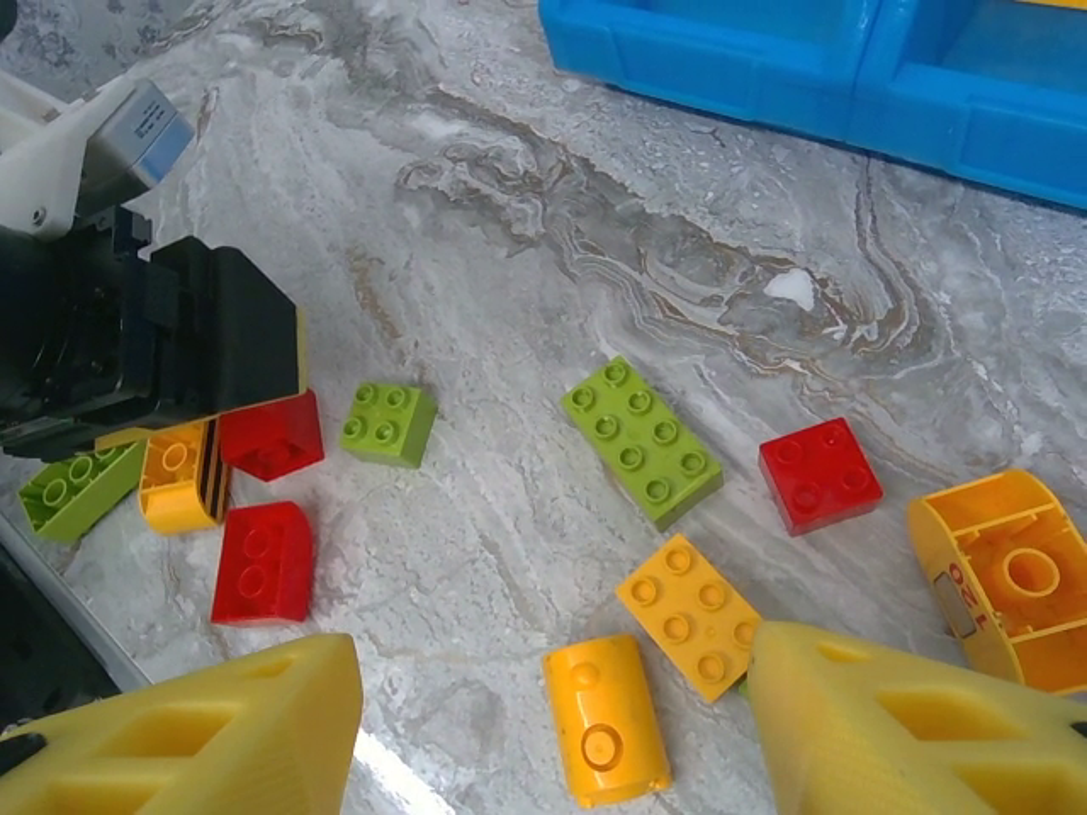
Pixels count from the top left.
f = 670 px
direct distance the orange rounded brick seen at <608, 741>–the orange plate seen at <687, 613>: 2 in
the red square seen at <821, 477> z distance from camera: 9 in
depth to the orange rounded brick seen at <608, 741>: 8 in
